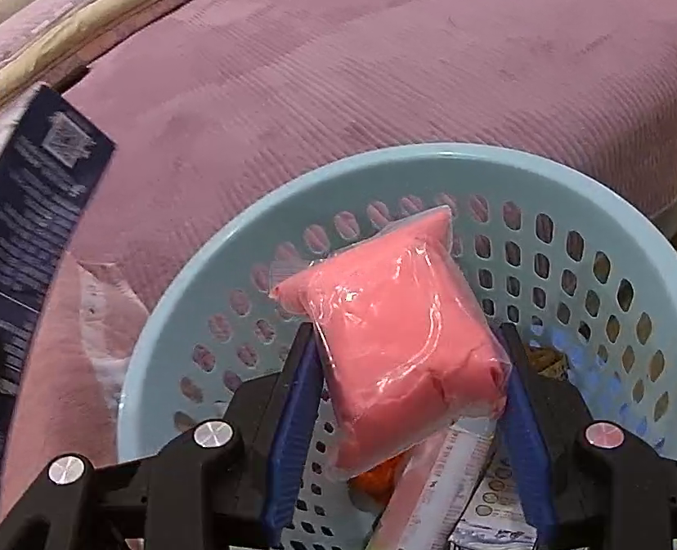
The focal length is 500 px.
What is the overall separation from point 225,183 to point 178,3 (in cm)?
103.3

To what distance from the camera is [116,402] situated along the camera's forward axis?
23.7 centimetres

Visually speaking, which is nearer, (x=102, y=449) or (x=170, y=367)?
(x=102, y=449)

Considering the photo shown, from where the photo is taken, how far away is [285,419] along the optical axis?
90 mm

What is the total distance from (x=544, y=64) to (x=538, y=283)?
432 mm

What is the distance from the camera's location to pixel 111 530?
0.238 ft

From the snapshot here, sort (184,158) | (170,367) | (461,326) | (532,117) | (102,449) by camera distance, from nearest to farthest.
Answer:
(461,326)
(102,449)
(170,367)
(532,117)
(184,158)

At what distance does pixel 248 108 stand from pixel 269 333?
1.694 feet

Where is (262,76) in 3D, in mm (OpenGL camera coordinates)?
(-133, 325, -788)

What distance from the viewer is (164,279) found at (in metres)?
0.554

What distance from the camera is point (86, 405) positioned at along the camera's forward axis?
224mm

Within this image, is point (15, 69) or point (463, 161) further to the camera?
point (15, 69)

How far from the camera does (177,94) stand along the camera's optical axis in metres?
0.870

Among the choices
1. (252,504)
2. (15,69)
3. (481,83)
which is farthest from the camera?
(15,69)

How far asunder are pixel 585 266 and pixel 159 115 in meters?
0.794

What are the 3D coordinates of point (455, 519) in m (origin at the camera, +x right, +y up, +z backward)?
(0.069, -0.160, -0.294)

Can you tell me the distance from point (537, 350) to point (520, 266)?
74 millimetres

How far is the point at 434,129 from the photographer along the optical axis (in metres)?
0.561

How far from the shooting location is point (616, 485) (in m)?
0.062

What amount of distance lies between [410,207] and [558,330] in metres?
0.123

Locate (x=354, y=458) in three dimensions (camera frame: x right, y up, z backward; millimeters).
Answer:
(3, -42, -111)

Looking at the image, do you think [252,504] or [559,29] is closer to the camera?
[252,504]

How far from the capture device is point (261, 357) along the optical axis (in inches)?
12.34
